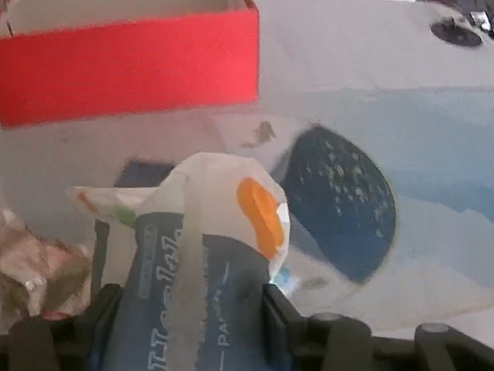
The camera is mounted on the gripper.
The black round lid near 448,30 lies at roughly 66 centimeters from the camera.
